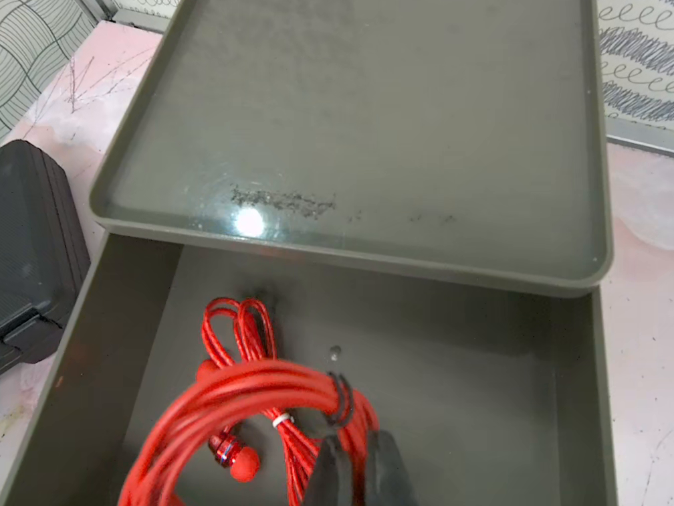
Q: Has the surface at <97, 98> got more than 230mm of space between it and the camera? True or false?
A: True
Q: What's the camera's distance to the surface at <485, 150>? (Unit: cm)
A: About 16.9cm
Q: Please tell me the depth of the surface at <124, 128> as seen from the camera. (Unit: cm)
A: About 19.9cm
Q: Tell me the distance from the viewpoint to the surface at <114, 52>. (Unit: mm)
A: About 549mm
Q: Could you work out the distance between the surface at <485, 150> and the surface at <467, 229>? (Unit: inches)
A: About 1.3in
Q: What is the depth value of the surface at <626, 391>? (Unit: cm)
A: About 31.7cm
